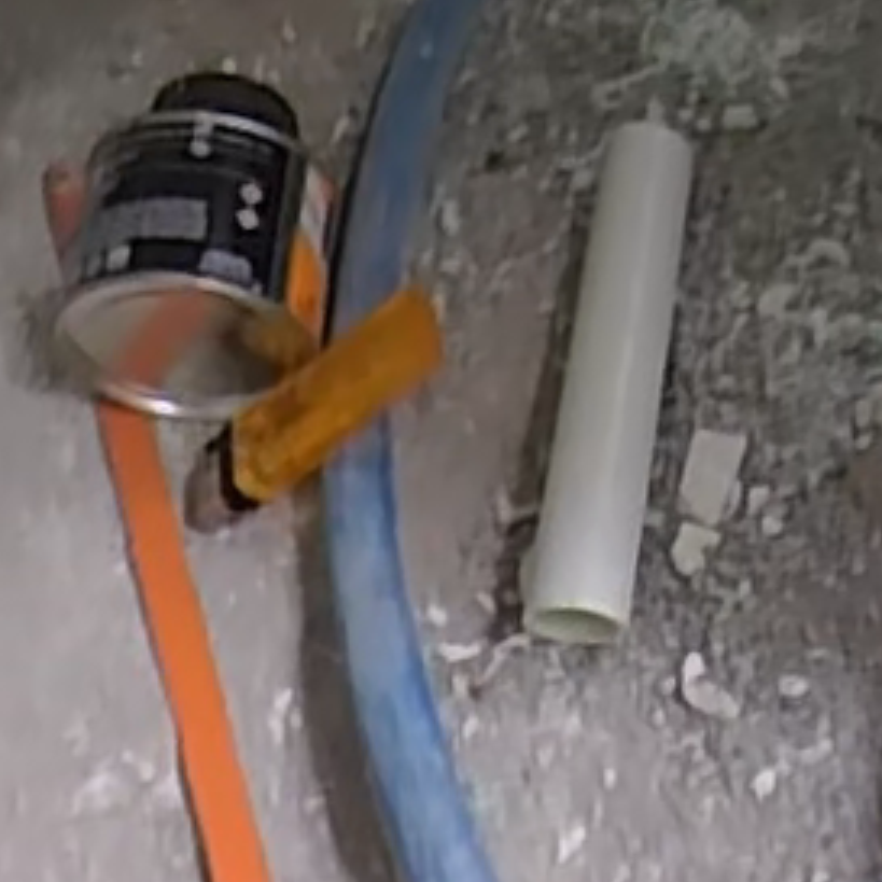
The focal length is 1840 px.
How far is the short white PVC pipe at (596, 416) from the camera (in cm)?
49.2
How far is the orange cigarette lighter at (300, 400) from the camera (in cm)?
46.9
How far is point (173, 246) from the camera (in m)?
0.455
